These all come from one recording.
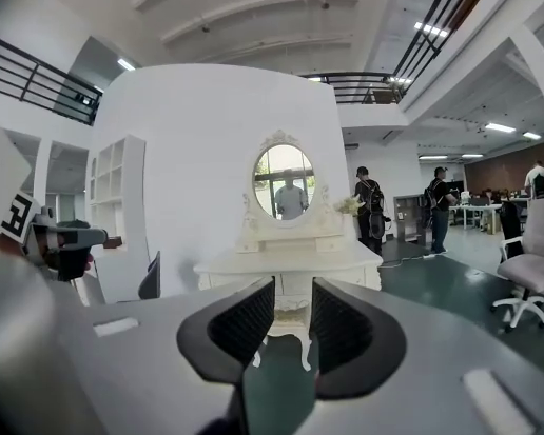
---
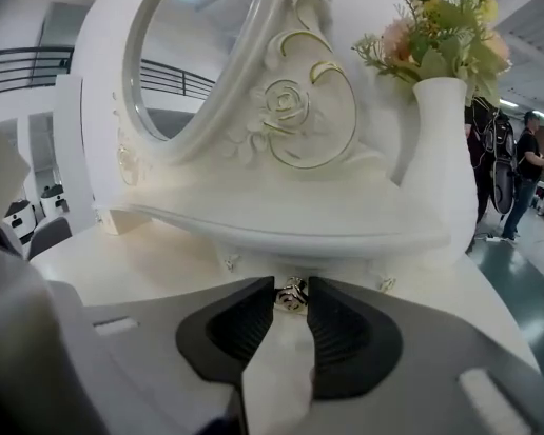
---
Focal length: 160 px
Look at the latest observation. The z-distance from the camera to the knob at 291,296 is 10.9 centimetres.
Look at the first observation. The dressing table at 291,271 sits 72.2 centimetres from the camera.
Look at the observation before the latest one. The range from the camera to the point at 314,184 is 105.8 centimetres.
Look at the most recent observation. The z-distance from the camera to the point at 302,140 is 17.8 centimetres.
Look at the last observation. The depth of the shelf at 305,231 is 8.5 centimetres.
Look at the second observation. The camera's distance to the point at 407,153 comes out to 14.4 centimetres.
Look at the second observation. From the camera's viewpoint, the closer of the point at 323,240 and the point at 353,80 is the point at 323,240.
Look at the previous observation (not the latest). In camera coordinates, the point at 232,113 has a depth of 114.2 centimetres.
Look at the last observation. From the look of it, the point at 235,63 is 16.0 centimetres from the camera.
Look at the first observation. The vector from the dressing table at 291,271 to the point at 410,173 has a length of 407.9 centimetres.
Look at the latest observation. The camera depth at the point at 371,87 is 12.8 centimetres.
